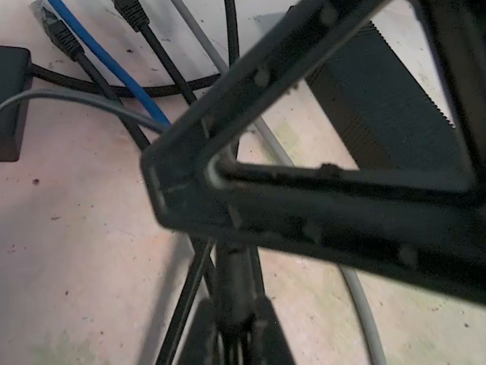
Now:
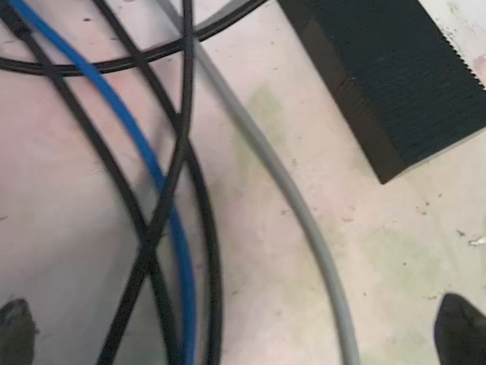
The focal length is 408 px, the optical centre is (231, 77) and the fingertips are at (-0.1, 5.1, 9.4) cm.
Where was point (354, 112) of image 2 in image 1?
[360, 148]
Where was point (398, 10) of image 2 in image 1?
[391, 72]
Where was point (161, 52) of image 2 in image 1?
[204, 83]
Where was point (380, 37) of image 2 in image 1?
[380, 90]
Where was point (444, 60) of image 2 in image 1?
[429, 113]
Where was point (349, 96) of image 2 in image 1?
[356, 135]
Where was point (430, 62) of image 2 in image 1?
[419, 113]
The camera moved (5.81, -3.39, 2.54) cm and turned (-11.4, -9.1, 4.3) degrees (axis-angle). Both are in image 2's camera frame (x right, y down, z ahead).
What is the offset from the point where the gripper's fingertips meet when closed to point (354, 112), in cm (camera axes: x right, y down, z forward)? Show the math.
Match in image 1: (360, 148)
Lens distortion: small
Corrected for the turn = (360, 148) rotated by (11.4, 9.1, -4.3) degrees = (436, 55)
Parallax in x = 436 - 354 = 82 px
Pixels from centre = 436 - 231 = 205 px
Depth = (focal length * move right - pixels from centre * move ahead) / parallax = (408 * 5.81 - 205 * 2.54) / 82 = (2370.48 - 520.7) / 82 = 1849.78 / 82 = 22.6 cm
Right of the camera = (x - centre x) * depth / focal length = (354 - 231) * 22.6 / 408 = 6.8 cm
Down from the camera = (y - centre y) * depth / focal length = (112 - 77) * 22.6 / 408 = 1.9 cm
From the fingertips = (right, down, depth) - fingertips = (6.8, 1.9, 22.6) - (-0.1, 5.1, 9.4) = (6.9, -3.2, 13.2) cm
Between the fingers? no
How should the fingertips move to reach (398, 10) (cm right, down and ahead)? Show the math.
Match in image 1: (391, 72)
Lens distortion: small
Corrected for the turn = (391, 72) rotated by (11.4, 9.1, -4.3) degrees = (473, -31)
Parallax in x = 473 - 398 = 75 px
Pixels from centre = 473 - 231 = 242 px
Depth = (focal length * move right - pixels from centre * move ahead) / parallax = (408 * 5.81 - 242 * 2.54) / 75 = (2370.48 - 614.68) / 75 = 1755.8 / 75 = 23.4 cm
Right of the camera ~ 9.7 cm
Down from the camera ~ -3.6 cm
From the fingertips = (right, down, depth) - fingertips = (9.7, -3.6, 23.4) - (-0.1, 5.1, 9.4) = (9.8, -8.7, 14.0) cm
Between the fingers? no
